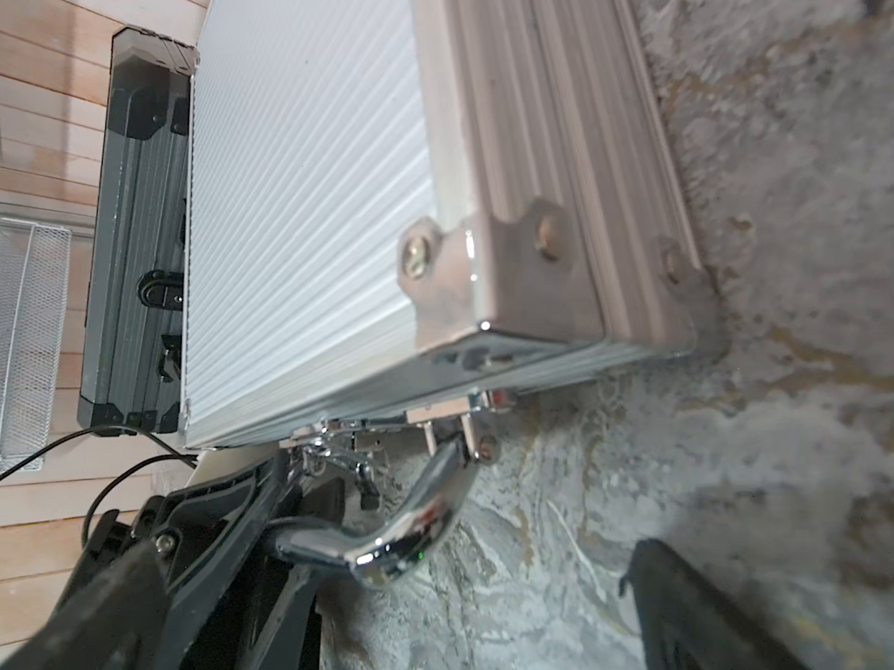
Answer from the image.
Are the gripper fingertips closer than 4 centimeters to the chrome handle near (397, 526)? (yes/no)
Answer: yes
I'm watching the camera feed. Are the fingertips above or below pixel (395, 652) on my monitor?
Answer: above
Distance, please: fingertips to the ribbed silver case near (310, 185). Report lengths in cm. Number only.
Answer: 8.4
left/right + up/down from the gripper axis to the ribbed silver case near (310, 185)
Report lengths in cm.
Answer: left 2.5, then up 5.8
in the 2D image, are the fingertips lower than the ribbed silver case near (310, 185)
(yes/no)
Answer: yes
